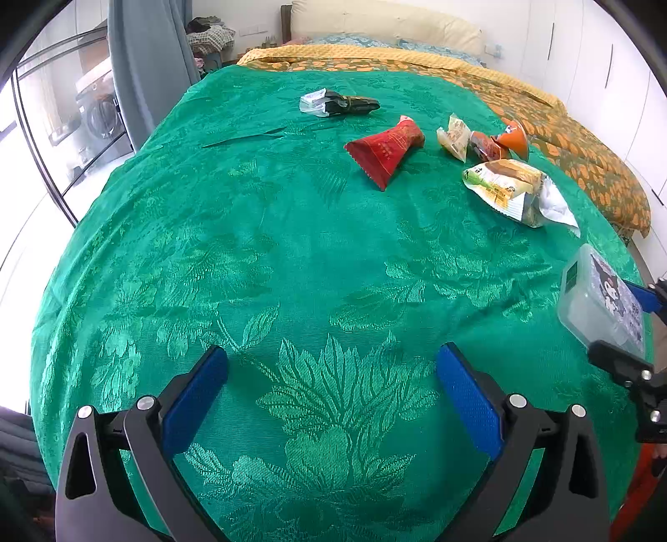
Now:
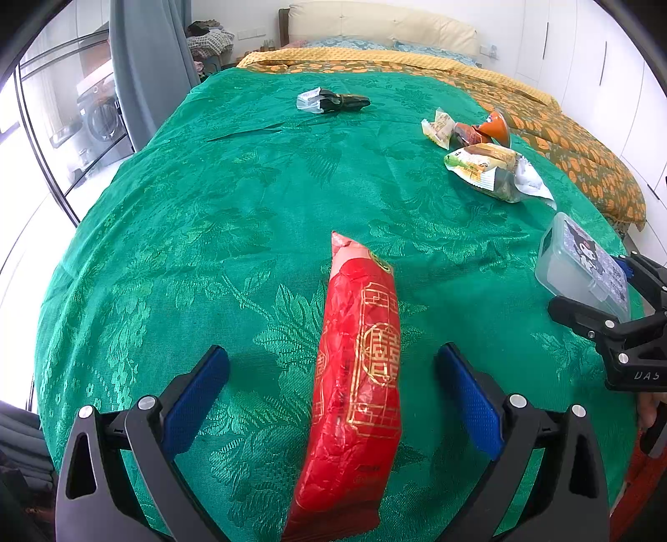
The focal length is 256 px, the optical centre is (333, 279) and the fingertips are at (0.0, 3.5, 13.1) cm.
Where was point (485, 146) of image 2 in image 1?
[509, 164]
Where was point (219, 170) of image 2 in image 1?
[214, 183]
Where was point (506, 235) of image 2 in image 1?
[529, 268]
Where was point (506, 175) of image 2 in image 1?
[532, 200]
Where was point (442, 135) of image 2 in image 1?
[459, 146]
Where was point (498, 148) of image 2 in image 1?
[522, 166]
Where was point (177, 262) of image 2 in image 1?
[167, 300]
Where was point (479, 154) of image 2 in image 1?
[504, 174]
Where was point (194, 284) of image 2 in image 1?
[186, 331]
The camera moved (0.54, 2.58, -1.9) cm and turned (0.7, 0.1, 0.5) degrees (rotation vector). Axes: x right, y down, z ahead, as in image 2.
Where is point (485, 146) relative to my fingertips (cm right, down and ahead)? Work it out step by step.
Same point in image 1: (509, 164)
Lens distortion: too large to triangulate
Estimated depth ≈ 17.2 cm
Right of the camera ≈ 13.3 cm
Down from the camera ≈ -11.6 cm
Offset = (right, down, depth) − fingertips = (13.3, -11.6, 17.2) − (0.0, 3.5, 13.1) = (13.3, -15.1, 4.1) cm
Would closing now pinch that exact spot? no
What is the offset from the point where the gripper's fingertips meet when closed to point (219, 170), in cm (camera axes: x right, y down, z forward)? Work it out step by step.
Same point in image 1: (214, 183)
Lens distortion: too large to triangulate
Estimated depth ≈ 21.2 cm
Right of the camera ≈ -10.9 cm
Down from the camera ≈ -10.5 cm
Offset = (right, down, depth) − fingertips = (-10.9, -10.5, 21.2) − (0.0, 3.5, 13.1) = (-10.9, -14.0, 8.1) cm
Would closing now pinch that exact spot? no
